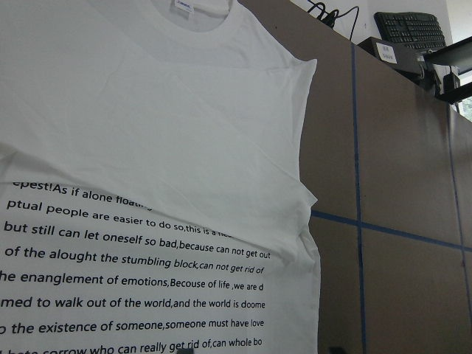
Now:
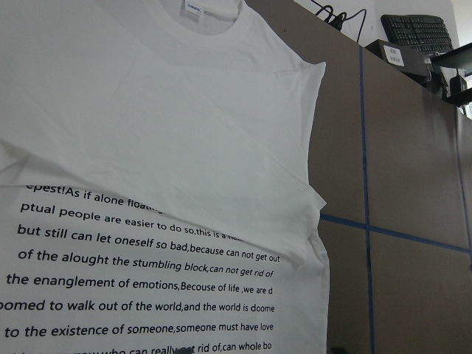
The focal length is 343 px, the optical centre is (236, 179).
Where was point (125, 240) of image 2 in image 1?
[114, 236]
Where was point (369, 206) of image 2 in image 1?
[361, 202]
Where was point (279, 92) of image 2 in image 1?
[270, 89]
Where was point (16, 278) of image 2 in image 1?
[3, 275]
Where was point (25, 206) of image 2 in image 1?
[11, 203]
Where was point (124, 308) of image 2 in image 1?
[112, 305]
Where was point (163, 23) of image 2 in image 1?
[152, 19]
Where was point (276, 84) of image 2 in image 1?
[267, 81]
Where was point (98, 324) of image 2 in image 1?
[86, 320]
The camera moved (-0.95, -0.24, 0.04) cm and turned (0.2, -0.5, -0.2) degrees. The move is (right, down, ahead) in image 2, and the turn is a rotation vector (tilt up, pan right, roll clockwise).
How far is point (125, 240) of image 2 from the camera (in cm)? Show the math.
Same point in image 1: (114, 236)
Lens distortion: small
Corrected for the turn = (114, 236) rotated by (-0.2, 0.5, 0.2) degrees = (117, 237)
Shift in x = 117 − 125 = -8 px, too small to triangulate
Depth by eye ≈ 37.0 cm
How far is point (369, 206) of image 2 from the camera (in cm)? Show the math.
Same point in image 1: (361, 202)
Lens distortion: small
Corrected for the turn = (361, 202) rotated by (-0.2, 0.5, 0.2) degrees = (364, 204)
Shift in x = 364 − 369 = -5 px, too small to triangulate
Depth by eye ≈ 64.2 cm
